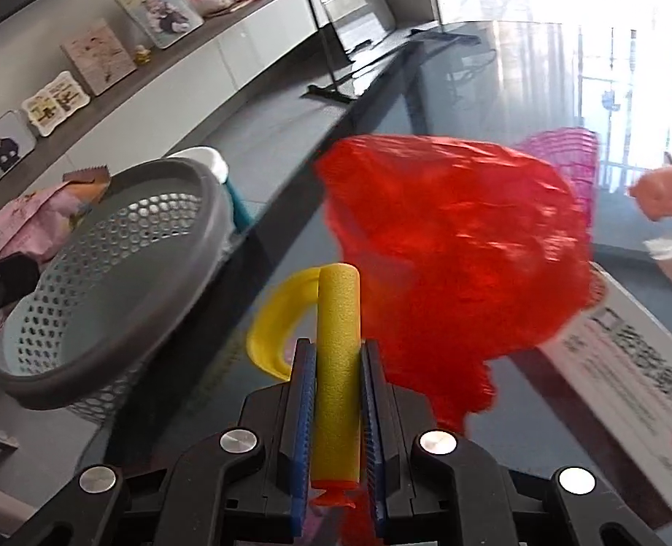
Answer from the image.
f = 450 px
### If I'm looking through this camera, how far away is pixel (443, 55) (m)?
0.46 m.

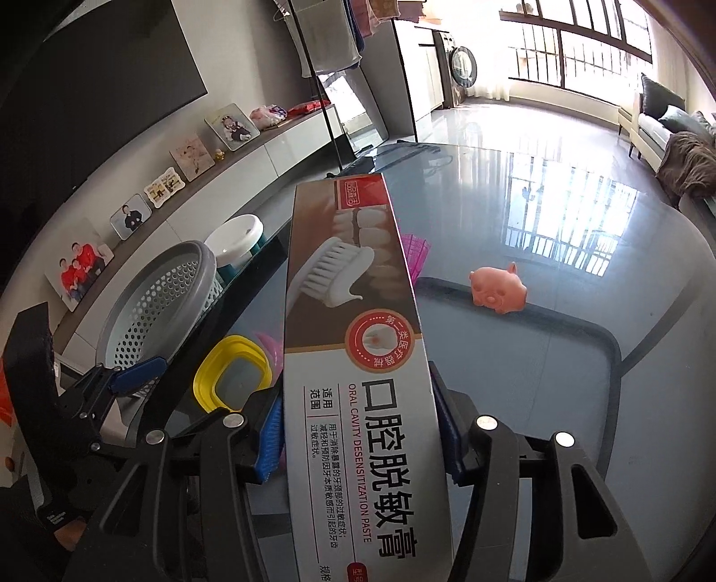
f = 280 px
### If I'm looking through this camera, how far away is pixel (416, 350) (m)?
0.10 m.

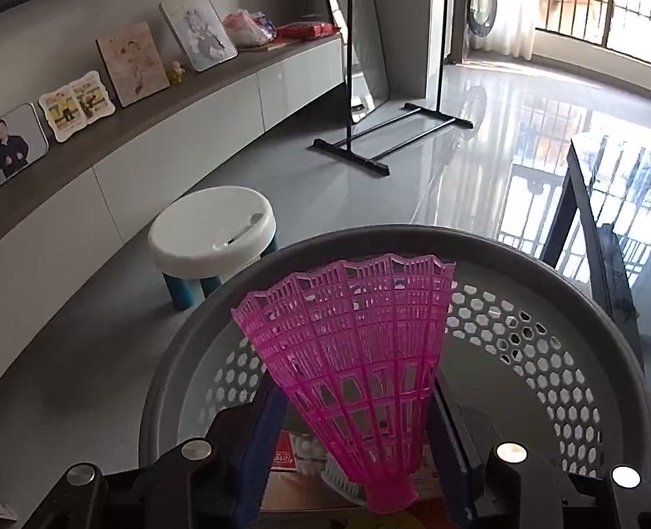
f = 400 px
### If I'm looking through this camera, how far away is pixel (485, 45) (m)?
2.63 m.

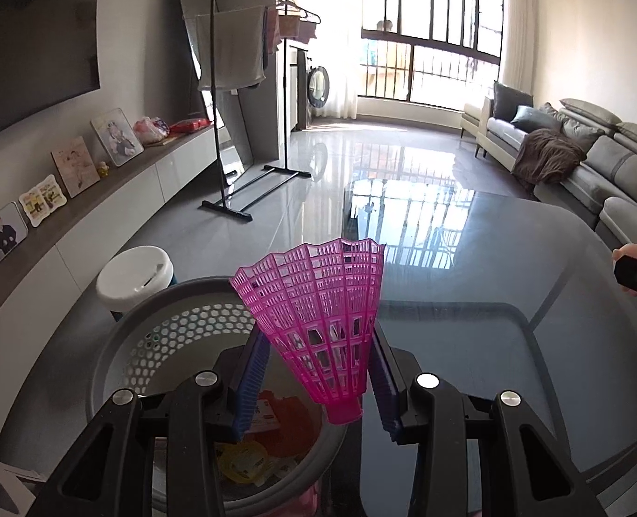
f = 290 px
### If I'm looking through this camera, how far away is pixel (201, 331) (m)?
0.35 m.

